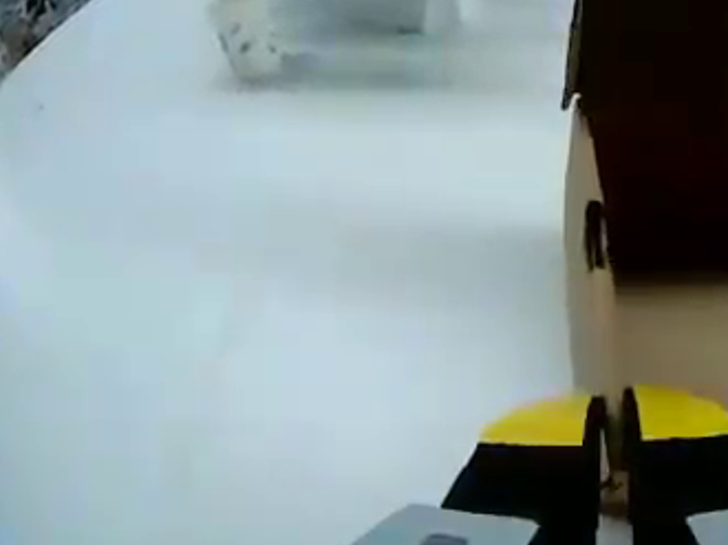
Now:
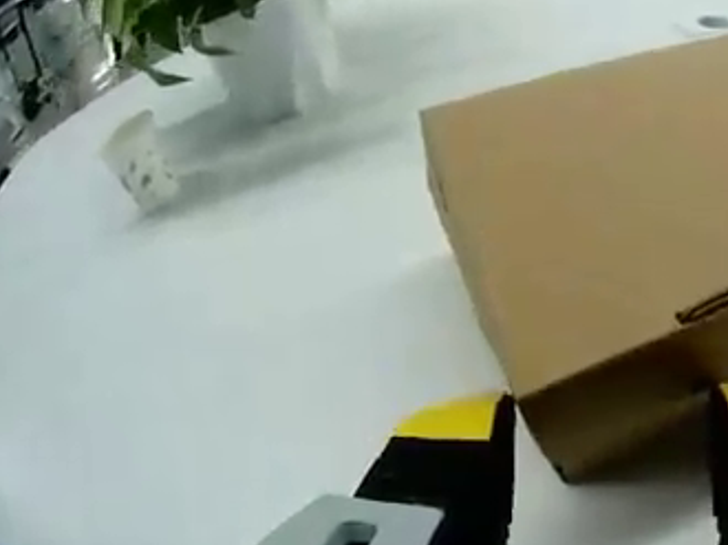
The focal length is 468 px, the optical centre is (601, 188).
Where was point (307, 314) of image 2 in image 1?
[383, 241]
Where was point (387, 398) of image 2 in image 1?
[443, 356]
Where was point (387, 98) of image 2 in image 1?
[522, 45]
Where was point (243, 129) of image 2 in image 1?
[364, 28]
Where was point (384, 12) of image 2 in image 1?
out of view
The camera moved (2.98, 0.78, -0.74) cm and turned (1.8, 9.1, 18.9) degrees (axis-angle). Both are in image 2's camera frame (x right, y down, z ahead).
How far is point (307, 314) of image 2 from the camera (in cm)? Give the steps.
Same point in image 1: (383, 241)
Lens distortion: too large to triangulate
Estimated depth ≈ 22.4 cm
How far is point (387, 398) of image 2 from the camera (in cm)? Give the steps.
Same point in image 1: (443, 356)
Lens distortion: too large to triangulate
Estimated depth ≈ 19.0 cm
